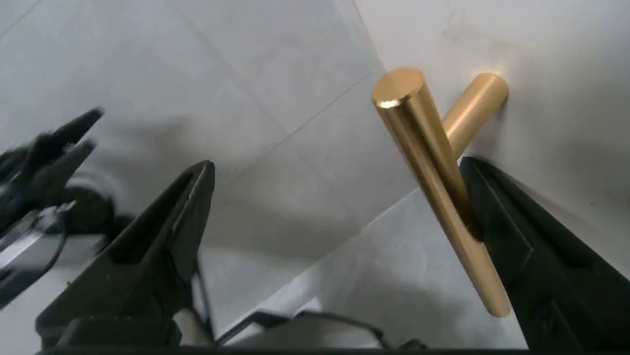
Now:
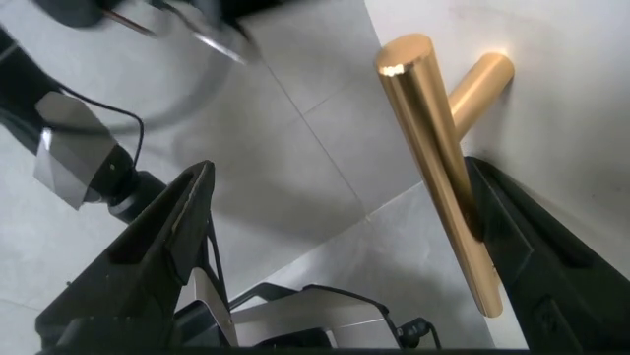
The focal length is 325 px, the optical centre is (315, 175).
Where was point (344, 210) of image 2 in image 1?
[338, 225]
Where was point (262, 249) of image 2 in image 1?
[259, 271]
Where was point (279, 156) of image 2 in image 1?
[269, 177]
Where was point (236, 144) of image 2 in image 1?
[225, 169]
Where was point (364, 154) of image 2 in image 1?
[354, 168]
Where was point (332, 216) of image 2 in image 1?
[327, 232]
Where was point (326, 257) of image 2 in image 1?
[324, 274]
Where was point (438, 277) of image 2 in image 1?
[438, 288]
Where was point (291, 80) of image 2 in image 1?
[275, 103]
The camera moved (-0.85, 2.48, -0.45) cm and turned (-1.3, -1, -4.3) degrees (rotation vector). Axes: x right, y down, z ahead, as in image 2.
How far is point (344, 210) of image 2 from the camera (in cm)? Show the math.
Same point in image 1: (338, 225)
Lens distortion: small
With the camera's turn undone = (338, 225) rotated by (1.3, 1, 4.3) degrees = (340, 219)
Parallax in y = 219 - 210 = 9 px, too small to triangulate
Depth ≈ 87.5 cm
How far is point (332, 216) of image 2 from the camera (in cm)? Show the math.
Same point in image 1: (327, 232)
Lens distortion: small
With the camera's turn undone = (327, 232) rotated by (1.3, 1, 4.3) degrees = (329, 225)
Parallax in y = 225 - 216 = 9 px, too small to triangulate
Depth ≈ 88.3 cm
